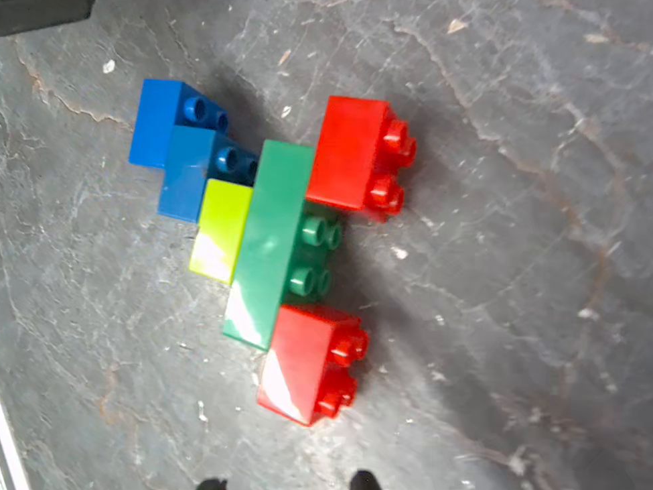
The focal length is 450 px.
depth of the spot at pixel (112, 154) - 217 millimetres
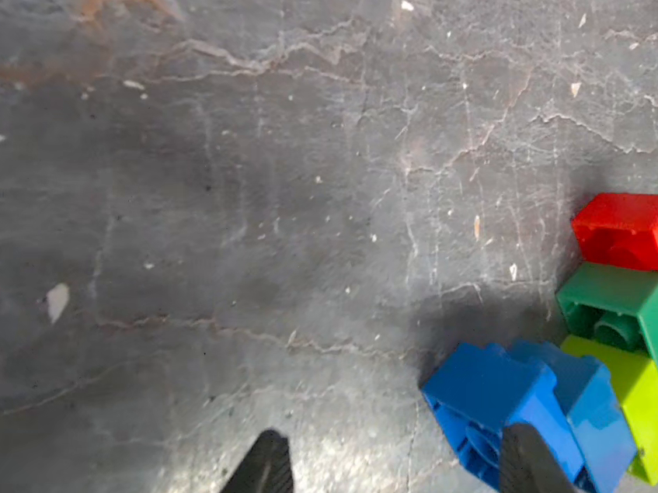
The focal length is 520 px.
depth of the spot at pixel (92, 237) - 113 millimetres
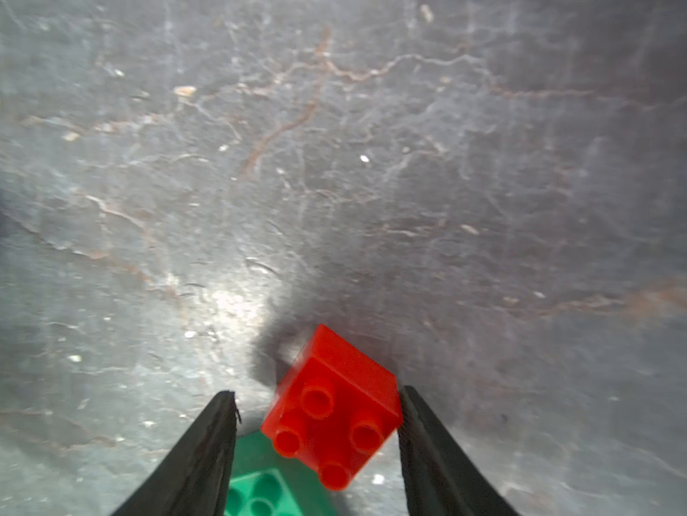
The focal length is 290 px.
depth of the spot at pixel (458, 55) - 81 millimetres
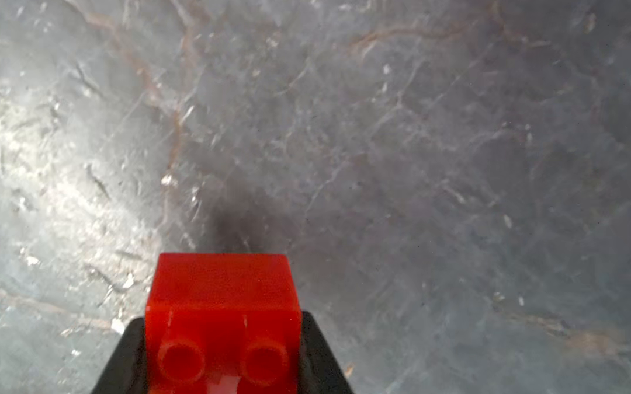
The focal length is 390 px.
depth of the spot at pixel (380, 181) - 125 millimetres
